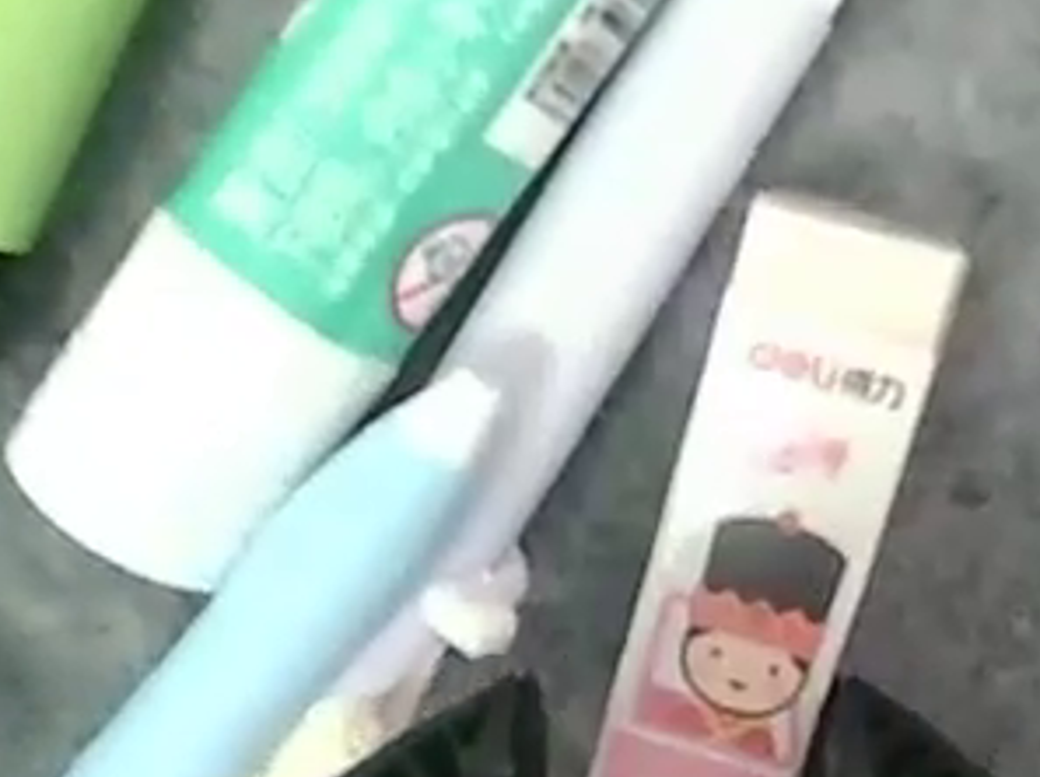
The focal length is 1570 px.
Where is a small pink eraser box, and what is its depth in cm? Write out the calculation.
Location: (789, 488)
Endpoints: (654, 551), (855, 613)
Size in pixels = sqrt((855 - 654)^2 + (613 - 551)^2) = 210 px
True size ≈ 1.7 cm
Depth = focal length * true size / size in pixels = 1570 * 1.7 / 210 = 12.7 cm
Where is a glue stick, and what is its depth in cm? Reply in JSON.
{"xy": [481, 103], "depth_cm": 10.9}
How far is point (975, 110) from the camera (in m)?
0.125
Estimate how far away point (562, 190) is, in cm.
11.9
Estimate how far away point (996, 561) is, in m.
0.133
